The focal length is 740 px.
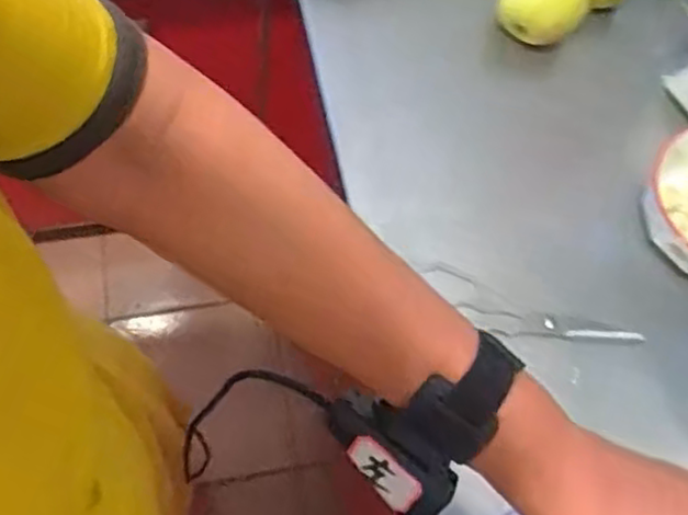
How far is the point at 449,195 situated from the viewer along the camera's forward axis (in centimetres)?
73.4

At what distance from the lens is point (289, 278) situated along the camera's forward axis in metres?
0.334

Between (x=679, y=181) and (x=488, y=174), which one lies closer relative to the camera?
(x=679, y=181)

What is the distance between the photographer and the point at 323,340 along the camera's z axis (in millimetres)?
344

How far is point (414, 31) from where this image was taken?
72.6 centimetres

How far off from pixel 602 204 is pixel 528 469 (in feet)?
1.370

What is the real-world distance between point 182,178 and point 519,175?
0.473m

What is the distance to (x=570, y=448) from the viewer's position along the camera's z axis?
348mm

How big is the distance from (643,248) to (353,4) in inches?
13.76

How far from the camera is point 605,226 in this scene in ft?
2.301

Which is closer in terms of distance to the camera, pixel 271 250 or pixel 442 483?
pixel 271 250

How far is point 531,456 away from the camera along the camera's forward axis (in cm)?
34.0

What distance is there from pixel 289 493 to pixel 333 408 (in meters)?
0.913

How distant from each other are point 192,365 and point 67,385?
40.55 inches

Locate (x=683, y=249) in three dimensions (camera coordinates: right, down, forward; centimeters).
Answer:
(24.6, -1.0, 58.0)

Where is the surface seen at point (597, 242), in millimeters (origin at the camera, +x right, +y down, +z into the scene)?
(224, -17, 700)

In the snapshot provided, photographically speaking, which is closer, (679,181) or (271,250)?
(271,250)

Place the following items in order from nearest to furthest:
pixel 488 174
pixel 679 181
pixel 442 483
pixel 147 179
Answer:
pixel 147 179 < pixel 442 483 < pixel 679 181 < pixel 488 174

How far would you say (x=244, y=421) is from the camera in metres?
1.267

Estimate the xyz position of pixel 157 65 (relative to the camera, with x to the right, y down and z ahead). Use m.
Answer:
(-0.081, -0.084, 0.309)

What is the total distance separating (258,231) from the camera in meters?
0.326

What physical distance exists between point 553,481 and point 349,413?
3.86 inches

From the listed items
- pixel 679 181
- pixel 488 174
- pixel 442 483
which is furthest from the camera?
pixel 488 174
